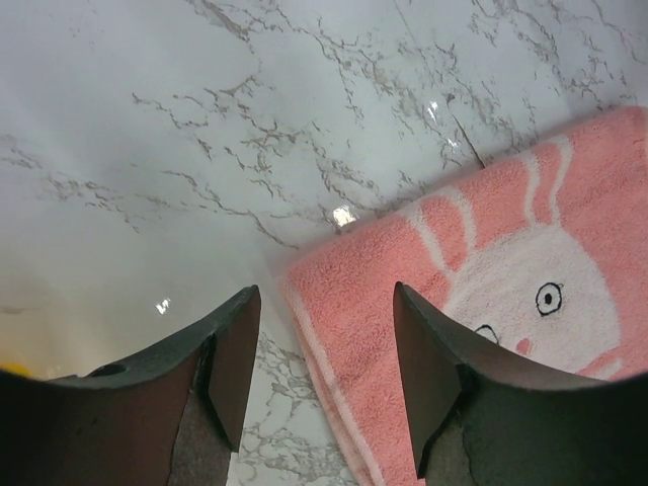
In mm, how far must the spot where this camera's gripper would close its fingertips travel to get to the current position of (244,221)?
61

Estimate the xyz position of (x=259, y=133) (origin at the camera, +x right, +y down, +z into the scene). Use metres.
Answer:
(-0.033, -0.052, 0.184)

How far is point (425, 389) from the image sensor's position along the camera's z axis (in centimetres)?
10.2

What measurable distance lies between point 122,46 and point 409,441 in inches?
9.44

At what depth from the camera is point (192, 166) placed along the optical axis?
0.177m

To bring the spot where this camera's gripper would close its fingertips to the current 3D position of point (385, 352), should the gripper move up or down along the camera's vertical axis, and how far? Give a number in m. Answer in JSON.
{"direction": "down", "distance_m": 0.037}

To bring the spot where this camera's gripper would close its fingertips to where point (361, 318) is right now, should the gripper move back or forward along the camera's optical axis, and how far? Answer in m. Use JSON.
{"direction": "forward", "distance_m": 0.050}

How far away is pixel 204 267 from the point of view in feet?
0.604

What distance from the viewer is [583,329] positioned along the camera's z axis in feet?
0.812

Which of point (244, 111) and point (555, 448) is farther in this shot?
point (244, 111)

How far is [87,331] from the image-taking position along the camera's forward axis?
17.3 cm

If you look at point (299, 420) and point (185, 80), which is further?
point (299, 420)

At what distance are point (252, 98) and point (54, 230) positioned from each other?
0.102 meters

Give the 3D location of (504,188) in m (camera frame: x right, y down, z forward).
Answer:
(0.091, -0.029, 0.206)

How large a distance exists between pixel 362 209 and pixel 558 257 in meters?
0.125

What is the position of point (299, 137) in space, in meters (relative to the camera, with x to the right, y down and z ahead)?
(-0.015, -0.051, 0.190)

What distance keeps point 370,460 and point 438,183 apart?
158 millimetres

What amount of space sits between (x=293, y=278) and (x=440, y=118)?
0.381 feet

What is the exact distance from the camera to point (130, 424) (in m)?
0.054

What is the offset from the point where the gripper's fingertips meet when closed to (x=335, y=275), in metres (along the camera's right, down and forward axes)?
(0.004, -0.004, 0.034)

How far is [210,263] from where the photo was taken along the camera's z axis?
7.27 inches

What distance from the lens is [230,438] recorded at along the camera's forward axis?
4.07 inches

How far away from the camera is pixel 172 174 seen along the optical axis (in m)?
0.175

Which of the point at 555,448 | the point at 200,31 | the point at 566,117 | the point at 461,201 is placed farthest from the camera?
the point at 566,117

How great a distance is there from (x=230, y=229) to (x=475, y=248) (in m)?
0.129

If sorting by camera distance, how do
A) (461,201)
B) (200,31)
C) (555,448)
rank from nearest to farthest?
(555,448)
(200,31)
(461,201)

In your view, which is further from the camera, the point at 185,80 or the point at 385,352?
the point at 385,352
